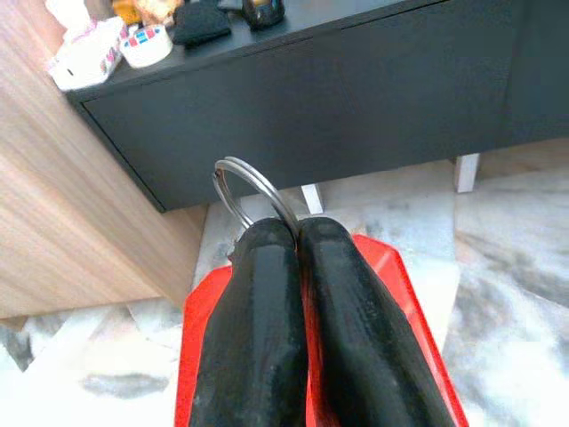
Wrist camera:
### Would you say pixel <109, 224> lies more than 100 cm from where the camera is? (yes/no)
no

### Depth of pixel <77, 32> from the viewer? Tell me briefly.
Around 62.2 cm.

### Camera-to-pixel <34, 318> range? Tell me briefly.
About 106.3 cm from the camera.

